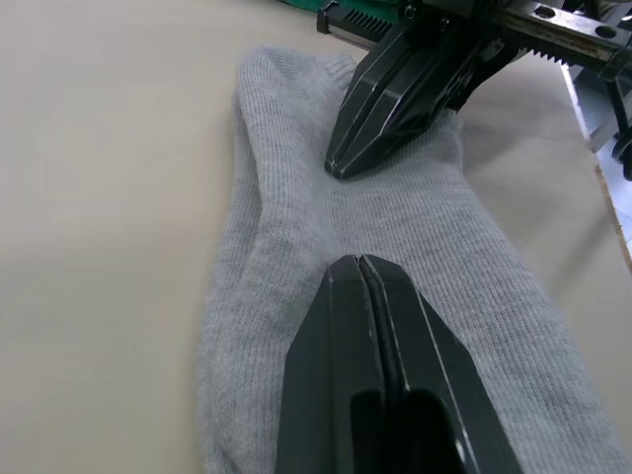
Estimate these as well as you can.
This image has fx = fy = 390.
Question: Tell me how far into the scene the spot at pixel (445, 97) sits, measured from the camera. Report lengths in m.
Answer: 0.15 m

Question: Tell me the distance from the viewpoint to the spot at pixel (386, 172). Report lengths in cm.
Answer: 13 cm

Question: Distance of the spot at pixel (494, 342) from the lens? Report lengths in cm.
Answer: 9 cm

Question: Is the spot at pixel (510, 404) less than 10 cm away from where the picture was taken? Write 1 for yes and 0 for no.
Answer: 1

